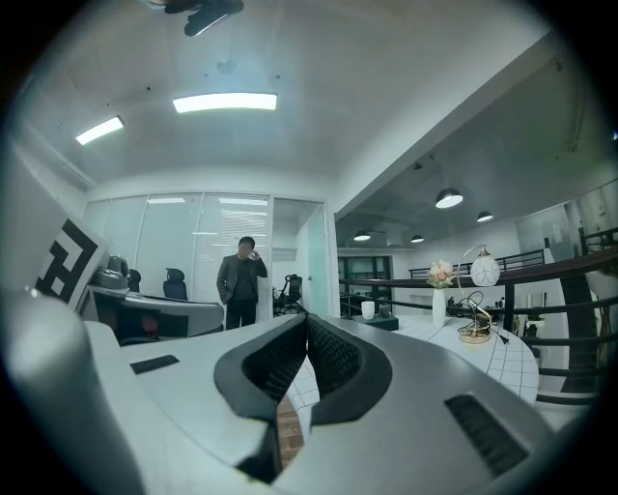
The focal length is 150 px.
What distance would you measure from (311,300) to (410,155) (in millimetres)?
2858

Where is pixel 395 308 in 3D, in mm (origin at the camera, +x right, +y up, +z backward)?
(3752, -2758, -5584)

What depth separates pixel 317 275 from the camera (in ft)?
8.636

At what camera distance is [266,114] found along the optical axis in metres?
1.707

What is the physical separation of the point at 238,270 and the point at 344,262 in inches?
191.64

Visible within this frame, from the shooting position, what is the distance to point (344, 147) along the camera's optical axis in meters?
2.158

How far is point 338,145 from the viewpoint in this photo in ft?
7.628

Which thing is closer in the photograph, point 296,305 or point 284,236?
point 296,305

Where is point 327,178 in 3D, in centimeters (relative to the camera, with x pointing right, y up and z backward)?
(33.1, 124.4, -253.3)

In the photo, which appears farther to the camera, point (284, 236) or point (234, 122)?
point (284, 236)

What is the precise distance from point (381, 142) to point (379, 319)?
68.75 inches

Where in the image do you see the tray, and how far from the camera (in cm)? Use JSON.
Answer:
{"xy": [383, 322], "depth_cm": 68.2}

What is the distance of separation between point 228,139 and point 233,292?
8.122 ft

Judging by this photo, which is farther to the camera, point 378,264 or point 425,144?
point 378,264

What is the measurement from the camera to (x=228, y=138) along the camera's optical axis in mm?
1979

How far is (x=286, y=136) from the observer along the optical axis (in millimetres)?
2125

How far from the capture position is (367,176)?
1.630 meters

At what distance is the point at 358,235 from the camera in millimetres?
4261
